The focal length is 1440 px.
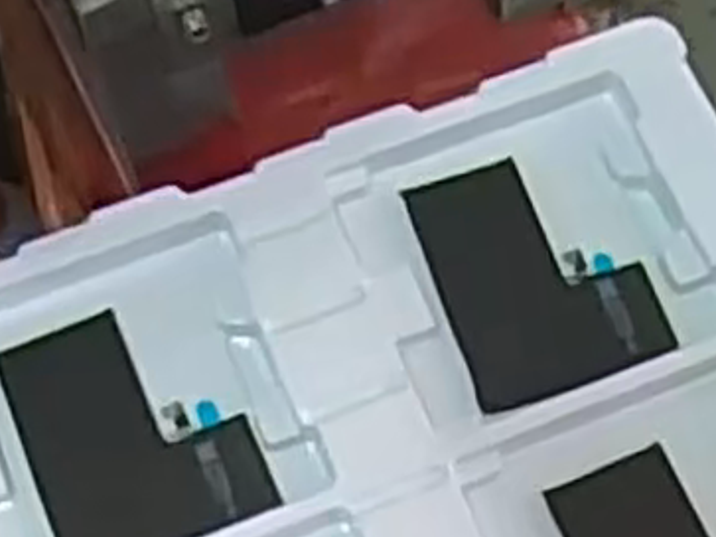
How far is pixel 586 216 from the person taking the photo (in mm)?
434

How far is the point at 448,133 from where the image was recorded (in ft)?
1.459

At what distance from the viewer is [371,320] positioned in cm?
41.4

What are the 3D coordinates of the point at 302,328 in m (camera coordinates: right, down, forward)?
(-0.016, 0.018, 0.413)

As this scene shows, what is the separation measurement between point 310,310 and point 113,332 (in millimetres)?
59

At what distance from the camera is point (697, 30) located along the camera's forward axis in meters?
1.151

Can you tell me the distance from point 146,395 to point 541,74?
0.157 meters

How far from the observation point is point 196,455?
406 mm

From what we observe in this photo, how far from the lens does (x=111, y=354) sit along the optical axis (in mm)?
421

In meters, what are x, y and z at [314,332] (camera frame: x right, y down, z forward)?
(-0.012, 0.019, 0.412)

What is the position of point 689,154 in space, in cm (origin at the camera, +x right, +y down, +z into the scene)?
(10.0, -3.4, 43.2)

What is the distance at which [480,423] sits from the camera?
403mm

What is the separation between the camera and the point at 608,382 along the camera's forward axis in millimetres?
410

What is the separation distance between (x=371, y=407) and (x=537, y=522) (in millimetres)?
56

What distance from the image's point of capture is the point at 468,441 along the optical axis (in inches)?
15.74
